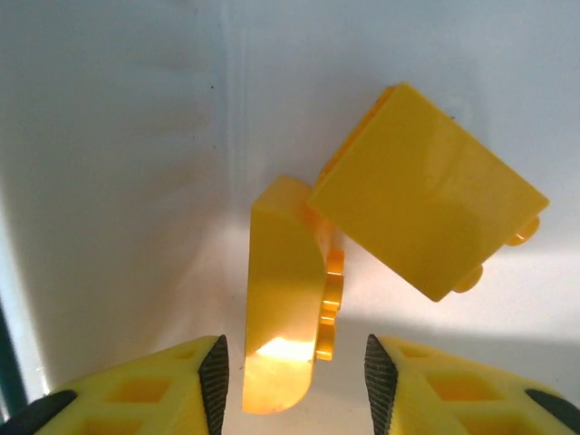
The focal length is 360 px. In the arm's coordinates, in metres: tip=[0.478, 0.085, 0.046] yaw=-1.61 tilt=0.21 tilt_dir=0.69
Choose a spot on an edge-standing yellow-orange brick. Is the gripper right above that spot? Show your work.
Edge-standing yellow-orange brick: at (283, 299)
Where the gripper would land: (296, 352)
Gap right in the image ~ -0.003 m
Gap up in the image ~ 0.017 m
Image right, in the arm's axes = (cos(yaw), sin(yaw)) = (cos(-1.61), sin(-1.61)) = (-0.039, -0.999)
Image up, in the arm's axes = (-sin(yaw), cos(yaw)) = (0.999, -0.039)
Move = gap right * image right + gap up * image up = -0.003 * (-0.039, -0.999) + 0.017 * (0.999, -0.039) = (0.017, 0.002) m
Target = tip + move = (0.478, 0.085) + (0.017, 0.002) = (0.495, 0.087) m
Distance to move = sqrt(0.017**2 + 0.002**2) = 0.017 m
Lined up (within 0.02 m)? 0.017 < 0.02, so yes
